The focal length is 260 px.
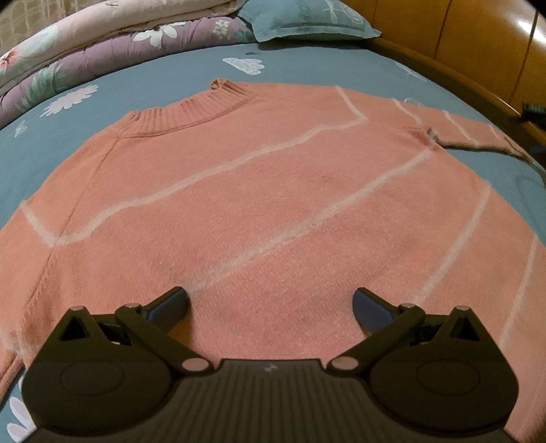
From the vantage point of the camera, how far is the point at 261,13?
19.70 inches

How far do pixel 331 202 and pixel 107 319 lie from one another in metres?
0.164

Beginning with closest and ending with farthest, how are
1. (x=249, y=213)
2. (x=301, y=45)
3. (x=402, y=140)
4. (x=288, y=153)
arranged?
(x=249, y=213) → (x=288, y=153) → (x=402, y=140) → (x=301, y=45)

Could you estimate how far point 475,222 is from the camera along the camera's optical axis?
7.37 inches

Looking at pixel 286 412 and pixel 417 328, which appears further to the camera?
pixel 417 328

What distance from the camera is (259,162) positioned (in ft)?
0.700

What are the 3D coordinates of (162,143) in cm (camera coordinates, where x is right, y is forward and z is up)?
(-10.9, 22.9, 8.8)

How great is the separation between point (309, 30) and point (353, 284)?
69.2cm

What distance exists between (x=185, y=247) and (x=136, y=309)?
6.8 centimetres

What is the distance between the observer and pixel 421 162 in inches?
9.23

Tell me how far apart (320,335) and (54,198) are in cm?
26.3

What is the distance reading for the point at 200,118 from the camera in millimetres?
257

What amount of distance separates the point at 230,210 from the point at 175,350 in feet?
0.404

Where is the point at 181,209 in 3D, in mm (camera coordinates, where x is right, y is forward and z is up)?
(-65, 178, 16)

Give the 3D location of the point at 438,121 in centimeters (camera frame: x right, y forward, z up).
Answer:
(27.0, 31.6, 17.6)

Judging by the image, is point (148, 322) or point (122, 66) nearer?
point (148, 322)

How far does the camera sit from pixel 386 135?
0.856 ft

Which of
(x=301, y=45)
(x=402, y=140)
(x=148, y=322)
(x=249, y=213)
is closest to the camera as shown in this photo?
(x=148, y=322)

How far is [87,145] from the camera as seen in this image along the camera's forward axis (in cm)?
22.8

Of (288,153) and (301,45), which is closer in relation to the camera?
(288,153)

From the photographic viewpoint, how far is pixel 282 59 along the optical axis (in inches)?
18.11

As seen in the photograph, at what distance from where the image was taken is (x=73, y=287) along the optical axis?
133 millimetres

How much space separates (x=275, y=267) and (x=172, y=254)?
0.067m
